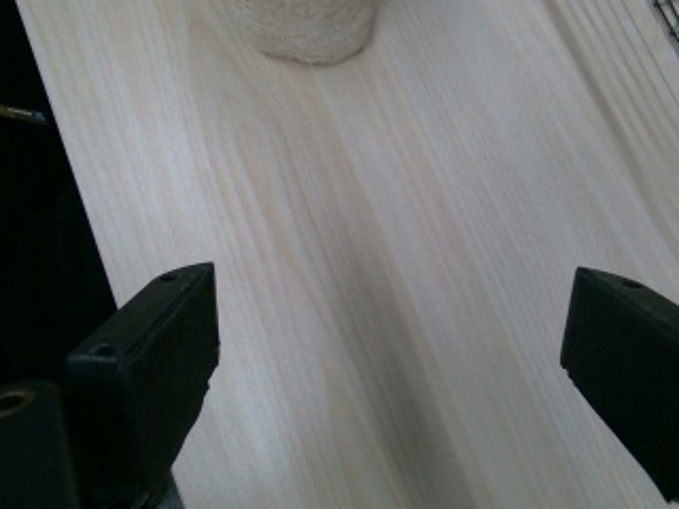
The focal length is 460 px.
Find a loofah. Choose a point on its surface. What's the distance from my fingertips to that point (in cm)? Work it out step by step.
Where the fingertips would meet: at (381, 289), depth ≈ 11.2 cm
Loofah: at (310, 30), depth ≈ 18.6 cm
Ahead = object depth - fingertip depth = 18.6 - 11.2 = 7.4 cm
Right of the fingertips ≈ -2.2 cm
Down from the fingertips ≈ -9.9 cm
Total distance = √(ahead² + right² + down²) = √(7.4² + (-2.2)² + (-9.9)²) = 12.6 cm
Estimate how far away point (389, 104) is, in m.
0.186
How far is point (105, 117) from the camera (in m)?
0.191
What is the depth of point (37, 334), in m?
0.272
